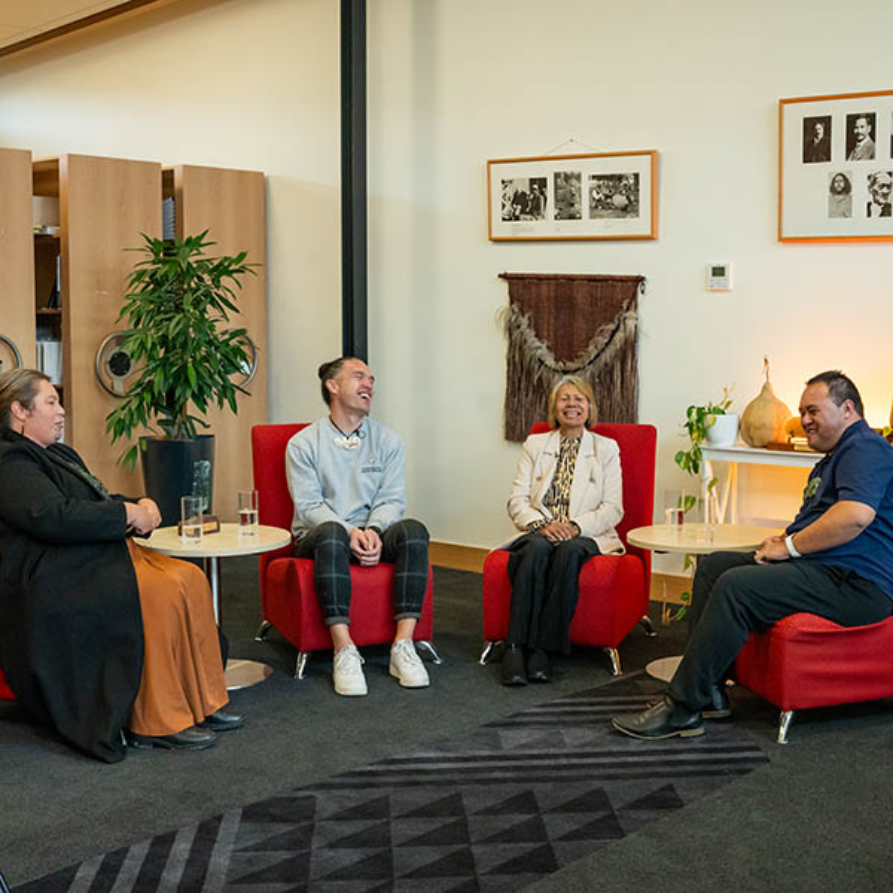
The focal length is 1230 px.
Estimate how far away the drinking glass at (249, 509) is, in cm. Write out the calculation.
Edge pixels: (248, 490), (248, 536)
True size ~ 16.4 cm
Size in the image = 536 - 490 = 46 px
Distance from the camera = focal length * true size / size in the image = 1230 * 16.4 / 46 = 438.5 cm
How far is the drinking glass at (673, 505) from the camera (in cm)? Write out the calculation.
Edge pixels: (676, 490), (676, 525)
True size ~ 12.9 cm
Size in the image = 525 - 490 = 35 px
Distance from the camera = focal length * true size / size in the image = 1230 * 12.9 / 35 = 453.3 cm
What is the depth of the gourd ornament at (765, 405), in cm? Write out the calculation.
Edge pixels: (766, 357), (751, 447)
True size ~ 38.6 cm
Size in the image = sqrt((766 - 751)**2 + (447 - 357)**2) = 91 px
Distance from the camera = focal length * true size / size in the image = 1230 * 38.6 / 91 = 521.7 cm
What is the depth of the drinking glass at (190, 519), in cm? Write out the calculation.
Edge pixels: (190, 495), (190, 542)
True size ~ 16.4 cm
Size in the image = 542 - 495 = 47 px
Distance from the camera = focal length * true size / size in the image = 1230 * 16.4 / 47 = 429.2 cm
